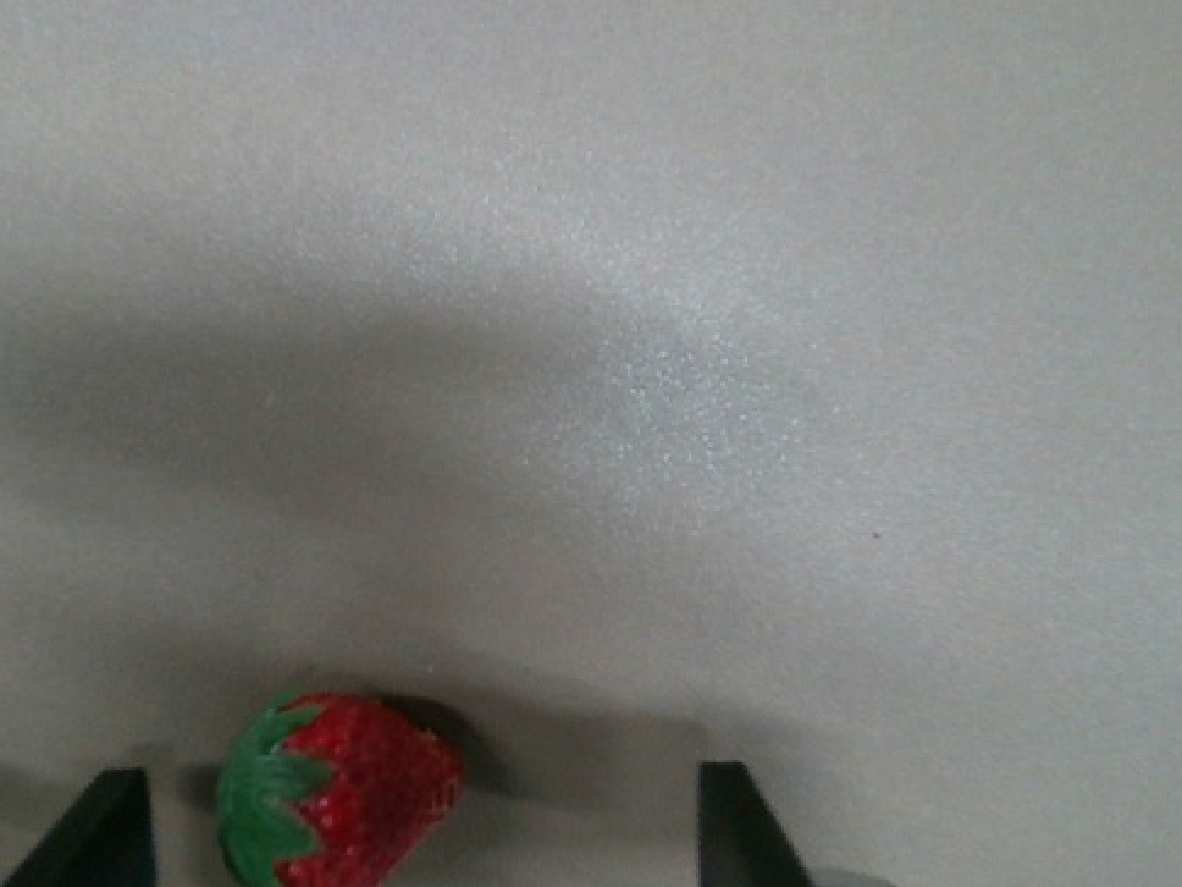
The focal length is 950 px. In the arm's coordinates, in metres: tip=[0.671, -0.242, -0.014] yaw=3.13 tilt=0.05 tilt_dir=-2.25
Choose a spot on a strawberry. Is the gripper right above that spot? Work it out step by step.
Strawberry: pixel (343, 797)
Going straight down, the gripper lands at: (427, 792)
Offset right in the picture ≈ -0.011 m
Offset up in the picture ≈ 0.012 m
Picture right, in the arm's axes = (cos(yaw), sin(yaw)) = (cos(3.13), sin(3.13)) = (-1.000, 0.012)
Picture up, in the arm's axes = (-sin(yaw), cos(yaw)) = (-0.012, -1.000)
Move = offset right * picture right + offset up * picture up = -0.011 * (-1.000, 0.012) + 0.012 * (-0.012, -1.000) = (0.011, -0.012) m
Goal = tip + move = (0.671, -0.242) + (0.011, -0.012) = (0.682, -0.254) m
Length of the move = sqrt(0.011^2 + (-0.012)^2) = 0.016 m
Lined up (within 0.02 m)? 0.016 < 0.02, so yes
